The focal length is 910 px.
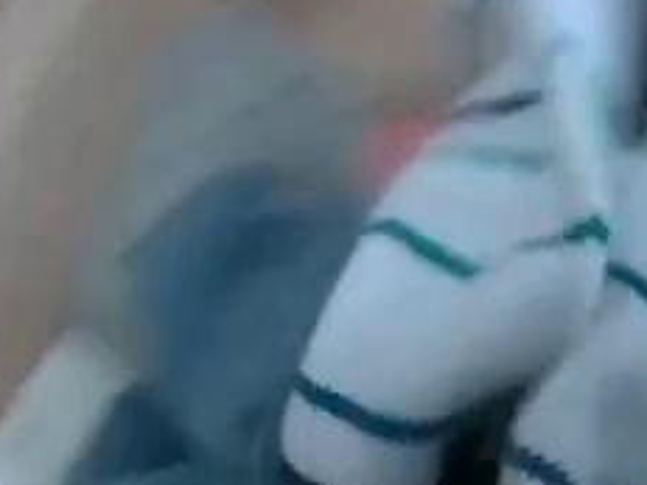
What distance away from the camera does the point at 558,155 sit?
0.348 feet

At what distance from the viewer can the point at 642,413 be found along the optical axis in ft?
0.307

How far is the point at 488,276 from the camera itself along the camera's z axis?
10.0 centimetres

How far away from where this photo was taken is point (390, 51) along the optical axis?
222 millimetres

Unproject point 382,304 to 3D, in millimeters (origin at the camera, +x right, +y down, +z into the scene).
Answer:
(7, 7, 103)

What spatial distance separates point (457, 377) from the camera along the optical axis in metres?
0.098

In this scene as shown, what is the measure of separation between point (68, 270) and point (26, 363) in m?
0.022

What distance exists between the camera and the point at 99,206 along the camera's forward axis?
0.677 feet

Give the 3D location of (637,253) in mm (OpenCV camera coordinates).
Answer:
(36, 1, 101)

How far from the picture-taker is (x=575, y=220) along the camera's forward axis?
100 mm

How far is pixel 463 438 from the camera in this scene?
0.100 m

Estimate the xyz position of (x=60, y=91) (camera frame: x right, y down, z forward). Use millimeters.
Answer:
(-56, -32, 211)

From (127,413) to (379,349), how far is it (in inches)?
2.29

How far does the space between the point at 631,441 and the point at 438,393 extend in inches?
0.85

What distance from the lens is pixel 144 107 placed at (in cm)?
21.1
